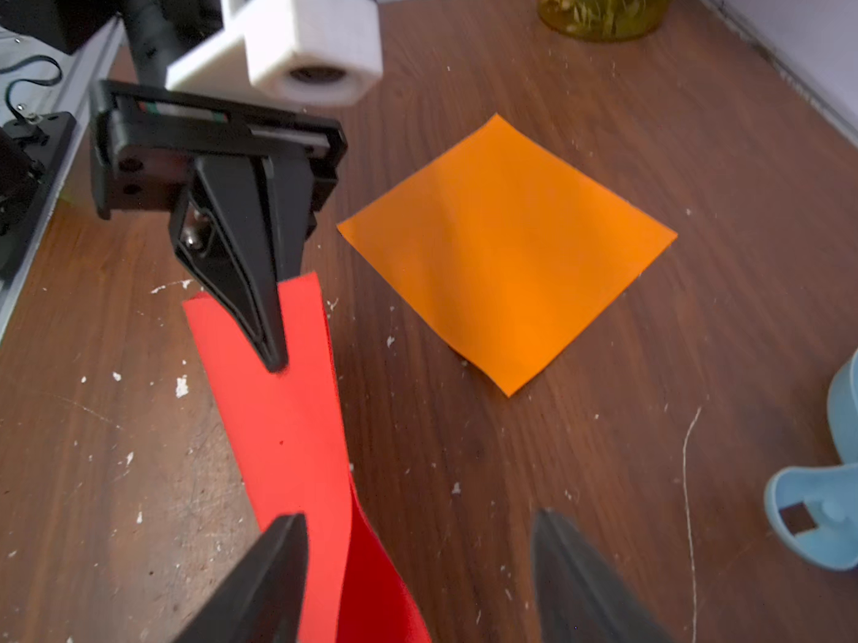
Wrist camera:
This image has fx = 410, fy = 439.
### Gripper pointing at the orange square paper at (503, 244) with under 0.039 m of offset from its axis?
no

### how far forward along the tool axis is the orange square paper at (503, 244) relative to the finger tips
No need to be exact. Use a full sentence.
For the fingertips to be even with the orange square paper at (503, 244), the arm must advance 0.25 m.

### How far must you still advance to be level with the red paper at (303, 455)? No need to be exact. Use a full sentence.
Only counting the approach direction, the red paper at (303, 455) is forward of the fingertip plane by 0.05 m.

### Need to know: does aligning with the red paper at (303, 455) require a leftward move of the jaws?
yes

